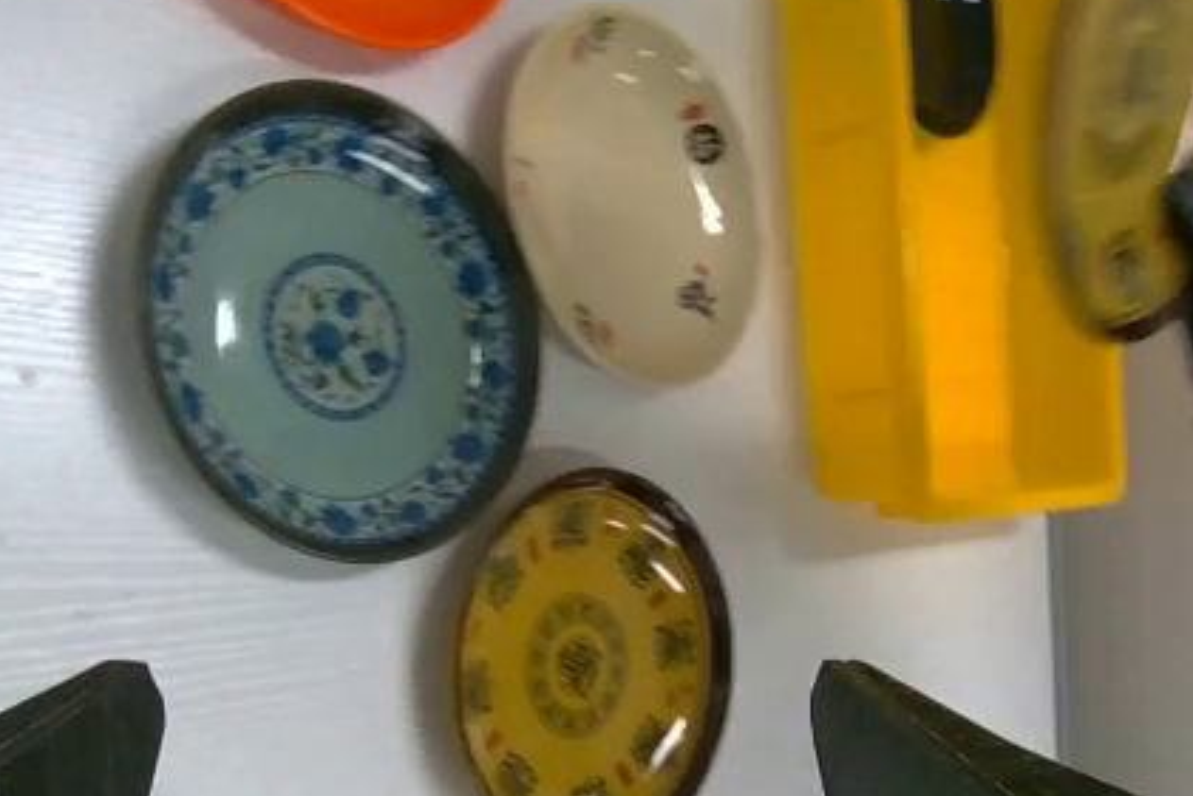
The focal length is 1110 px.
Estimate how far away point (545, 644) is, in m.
0.416
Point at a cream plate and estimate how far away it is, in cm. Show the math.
Position in the image: (624, 162)
Edge pixels: (603, 6), (661, 384)
Apparent size = √((661 - 603)² + (384 - 6)²) = 382 px
True size ≈ 14.8 cm
Distance from the camera = focal length × true size / apparent size = 1110 × 14.8 / 382 = 43.0 cm
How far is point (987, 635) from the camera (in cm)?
66.3
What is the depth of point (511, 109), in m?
0.402
